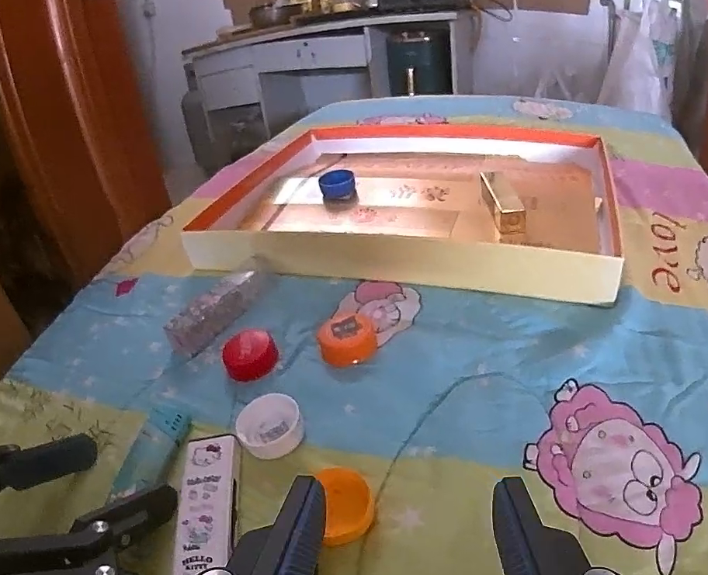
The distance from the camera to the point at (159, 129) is 2814mm.
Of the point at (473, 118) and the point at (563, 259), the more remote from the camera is the point at (473, 118).
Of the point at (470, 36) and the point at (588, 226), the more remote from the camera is the point at (470, 36).
